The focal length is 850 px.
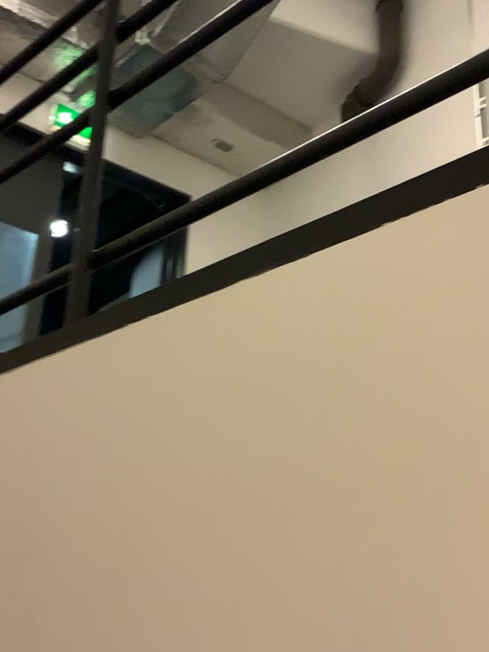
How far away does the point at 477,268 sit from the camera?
897 mm

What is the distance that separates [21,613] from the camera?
1293 mm

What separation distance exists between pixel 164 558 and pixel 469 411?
18.4 inches

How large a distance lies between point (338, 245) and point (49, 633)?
69 cm

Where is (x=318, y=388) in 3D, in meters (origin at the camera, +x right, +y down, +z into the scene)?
(0.09, 0.07, 1.01)

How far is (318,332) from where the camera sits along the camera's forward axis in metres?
1.04

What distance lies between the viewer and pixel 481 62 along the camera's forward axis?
982 mm

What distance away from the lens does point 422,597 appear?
2.71 ft

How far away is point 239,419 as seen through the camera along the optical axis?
1095 millimetres

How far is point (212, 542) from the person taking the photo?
1053 millimetres

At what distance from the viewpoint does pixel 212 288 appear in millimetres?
1227

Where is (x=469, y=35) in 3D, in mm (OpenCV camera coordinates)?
(1161, -1500, 4299)

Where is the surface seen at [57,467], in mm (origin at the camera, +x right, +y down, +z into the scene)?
(-296, 223, 1357)

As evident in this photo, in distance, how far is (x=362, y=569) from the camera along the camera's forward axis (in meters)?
0.88

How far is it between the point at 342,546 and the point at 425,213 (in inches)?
15.2

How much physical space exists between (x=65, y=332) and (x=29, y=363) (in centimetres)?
10
